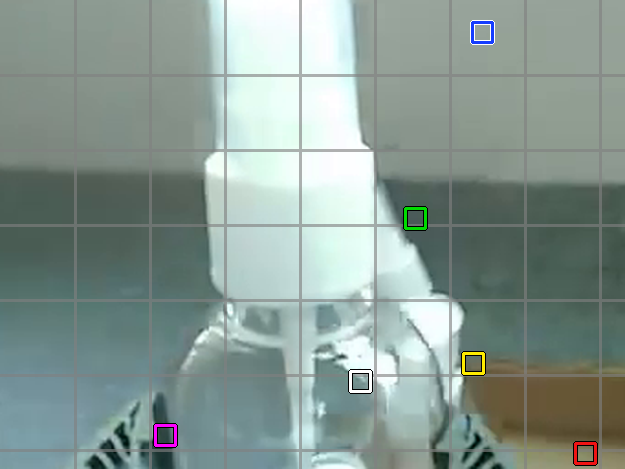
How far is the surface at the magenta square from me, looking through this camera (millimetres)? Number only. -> 117
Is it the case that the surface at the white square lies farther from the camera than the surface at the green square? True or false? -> false
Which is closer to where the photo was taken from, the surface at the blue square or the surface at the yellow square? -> surface at the yellow square
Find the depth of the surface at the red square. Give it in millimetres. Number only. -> 336
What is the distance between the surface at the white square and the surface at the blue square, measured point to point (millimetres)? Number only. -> 365
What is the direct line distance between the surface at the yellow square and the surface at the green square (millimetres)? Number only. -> 159
